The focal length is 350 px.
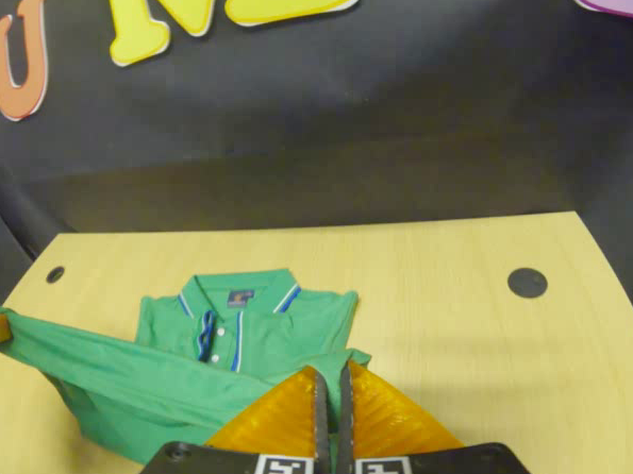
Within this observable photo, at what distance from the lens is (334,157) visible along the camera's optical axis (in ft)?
1.341

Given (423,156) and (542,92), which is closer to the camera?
(542,92)

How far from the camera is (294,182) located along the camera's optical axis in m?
0.455

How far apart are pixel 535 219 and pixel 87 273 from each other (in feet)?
2.614

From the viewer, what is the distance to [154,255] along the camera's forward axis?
0.554m

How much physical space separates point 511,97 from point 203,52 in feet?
1.174

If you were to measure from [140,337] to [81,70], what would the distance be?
450 millimetres

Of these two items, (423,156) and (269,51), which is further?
(423,156)

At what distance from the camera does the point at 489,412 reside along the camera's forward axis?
259 millimetres

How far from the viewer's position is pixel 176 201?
1.701 feet

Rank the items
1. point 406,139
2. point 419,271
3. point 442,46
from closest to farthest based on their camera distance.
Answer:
point 442,46
point 406,139
point 419,271

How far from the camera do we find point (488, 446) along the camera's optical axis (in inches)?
2.52

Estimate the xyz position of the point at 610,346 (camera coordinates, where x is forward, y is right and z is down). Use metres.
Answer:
(0.260, 0.333, 0.153)

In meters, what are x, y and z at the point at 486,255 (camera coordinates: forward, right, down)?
(0.425, 0.232, 0.032)

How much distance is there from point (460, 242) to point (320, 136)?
0.257 meters

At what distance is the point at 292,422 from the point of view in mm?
95

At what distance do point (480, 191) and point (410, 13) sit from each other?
28.4 cm

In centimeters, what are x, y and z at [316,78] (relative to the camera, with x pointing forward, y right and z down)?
(32.7, -0.2, -19.2)

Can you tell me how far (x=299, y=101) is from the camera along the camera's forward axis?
0.351 meters

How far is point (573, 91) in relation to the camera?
271mm

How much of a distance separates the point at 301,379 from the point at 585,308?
38.6cm

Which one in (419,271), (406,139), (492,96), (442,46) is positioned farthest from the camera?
(419,271)

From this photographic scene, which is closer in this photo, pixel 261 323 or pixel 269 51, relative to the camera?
pixel 269 51
